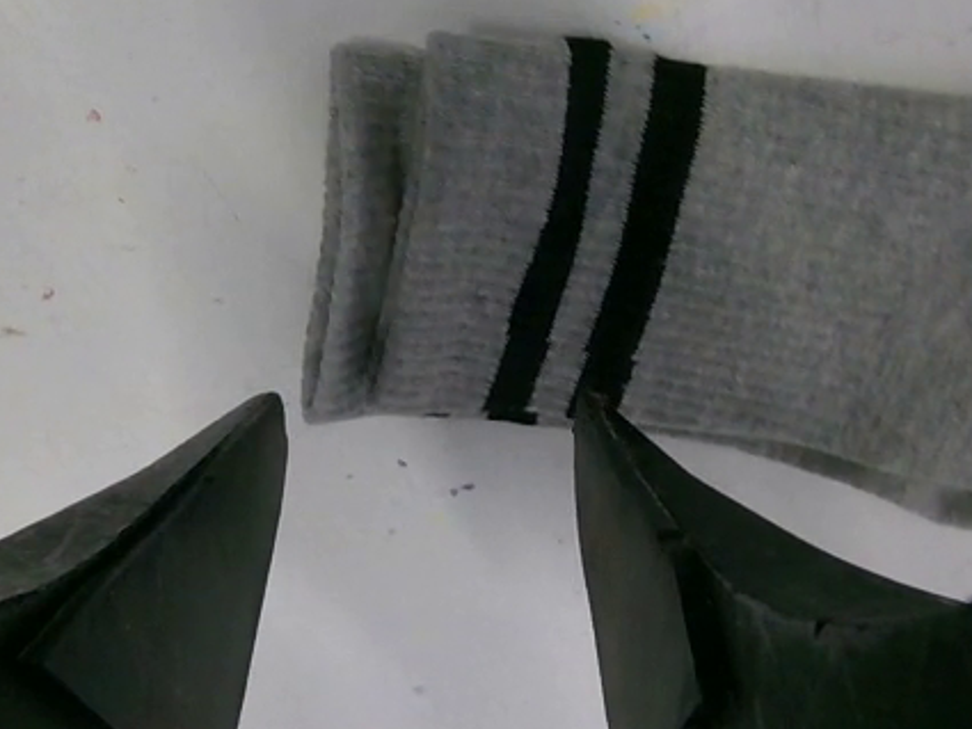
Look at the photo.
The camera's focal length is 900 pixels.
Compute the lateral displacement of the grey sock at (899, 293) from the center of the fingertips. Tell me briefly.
Estimate: 9.7 cm to the right.
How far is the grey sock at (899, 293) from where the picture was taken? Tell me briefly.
Looks like 18.6 cm.
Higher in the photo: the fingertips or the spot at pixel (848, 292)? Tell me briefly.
The spot at pixel (848, 292) is higher in the photo.
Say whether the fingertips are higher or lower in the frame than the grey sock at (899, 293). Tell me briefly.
In the frame, the fingertips appear lower than the grey sock at (899, 293).
